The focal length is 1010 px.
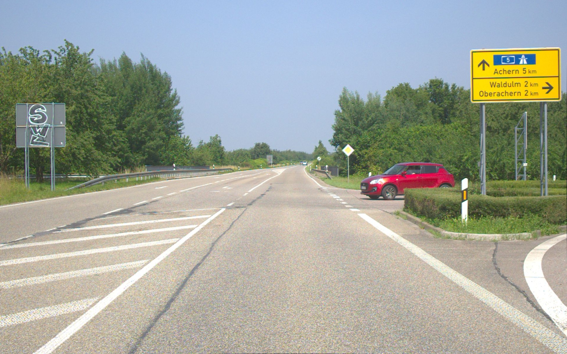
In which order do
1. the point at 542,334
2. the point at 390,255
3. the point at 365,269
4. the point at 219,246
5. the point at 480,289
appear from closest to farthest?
the point at 542,334 → the point at 480,289 → the point at 365,269 → the point at 390,255 → the point at 219,246

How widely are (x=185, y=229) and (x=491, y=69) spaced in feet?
28.3

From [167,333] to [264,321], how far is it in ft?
3.61

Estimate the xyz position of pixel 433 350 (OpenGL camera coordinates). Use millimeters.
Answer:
(1255, -1447, -8331)

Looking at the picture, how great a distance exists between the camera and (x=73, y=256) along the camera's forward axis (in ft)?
52.6

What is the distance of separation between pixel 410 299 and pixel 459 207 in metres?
10.7

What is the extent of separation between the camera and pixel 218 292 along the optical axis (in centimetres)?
1175

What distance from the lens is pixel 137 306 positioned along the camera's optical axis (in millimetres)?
10631

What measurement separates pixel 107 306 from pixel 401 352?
3.68 m

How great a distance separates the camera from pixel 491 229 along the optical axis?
2008 cm

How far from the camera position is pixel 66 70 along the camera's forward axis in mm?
69927

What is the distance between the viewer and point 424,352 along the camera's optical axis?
8.13 metres

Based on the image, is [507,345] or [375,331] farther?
[375,331]

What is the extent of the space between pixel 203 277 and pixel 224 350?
501 centimetres

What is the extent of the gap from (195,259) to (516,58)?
41.3 feet

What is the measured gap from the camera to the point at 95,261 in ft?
50.2

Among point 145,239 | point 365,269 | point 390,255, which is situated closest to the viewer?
point 365,269

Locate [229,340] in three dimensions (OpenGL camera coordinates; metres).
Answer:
(-0.45, -1.42, -8.66)

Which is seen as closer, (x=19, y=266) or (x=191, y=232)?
(x=19, y=266)

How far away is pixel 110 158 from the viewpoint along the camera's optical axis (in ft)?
239

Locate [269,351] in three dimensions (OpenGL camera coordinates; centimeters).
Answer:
(-10, -142, -811)

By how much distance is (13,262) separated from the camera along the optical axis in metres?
15.0

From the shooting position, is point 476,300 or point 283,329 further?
point 476,300
